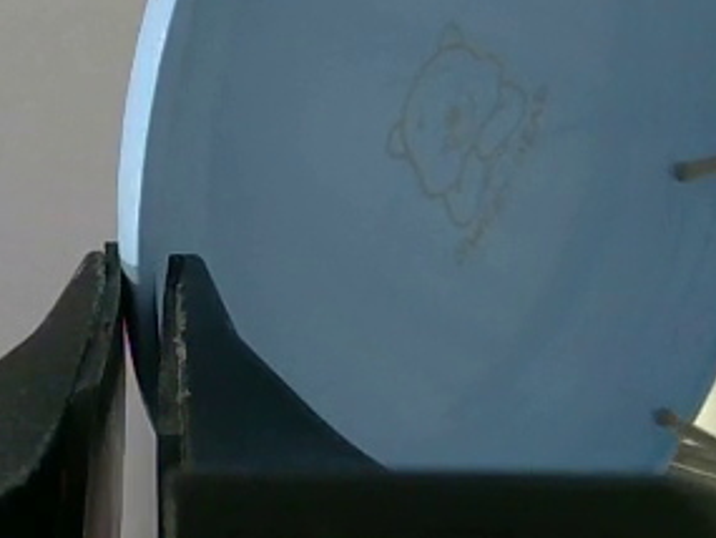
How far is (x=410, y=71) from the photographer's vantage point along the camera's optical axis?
0.184 metres

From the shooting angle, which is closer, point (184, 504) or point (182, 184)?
point (184, 504)

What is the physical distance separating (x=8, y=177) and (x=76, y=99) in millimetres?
64

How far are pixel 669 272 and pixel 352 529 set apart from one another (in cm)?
23.3

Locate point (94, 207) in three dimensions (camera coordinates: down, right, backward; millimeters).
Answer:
(-38, -163, -592)

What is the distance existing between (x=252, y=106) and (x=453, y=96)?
5.2 centimetres

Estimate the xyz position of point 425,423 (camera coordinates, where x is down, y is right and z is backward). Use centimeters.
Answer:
(3.1, 1.3, -21.0)

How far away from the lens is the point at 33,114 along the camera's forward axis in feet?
1.839

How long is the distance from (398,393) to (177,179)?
79 mm

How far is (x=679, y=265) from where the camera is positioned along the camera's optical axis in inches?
10.08

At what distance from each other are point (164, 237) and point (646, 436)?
0.153 meters

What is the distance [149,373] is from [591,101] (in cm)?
15.4

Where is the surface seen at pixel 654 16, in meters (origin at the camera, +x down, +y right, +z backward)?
(-0.057, 0.066, -0.229)

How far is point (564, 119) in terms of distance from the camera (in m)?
0.220

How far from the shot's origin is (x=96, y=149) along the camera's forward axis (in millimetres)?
589

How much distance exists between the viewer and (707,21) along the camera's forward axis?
0.240 m

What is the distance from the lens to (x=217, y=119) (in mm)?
151

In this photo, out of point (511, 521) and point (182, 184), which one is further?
point (182, 184)

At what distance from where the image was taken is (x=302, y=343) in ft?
0.594

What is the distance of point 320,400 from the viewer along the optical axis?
0.187m
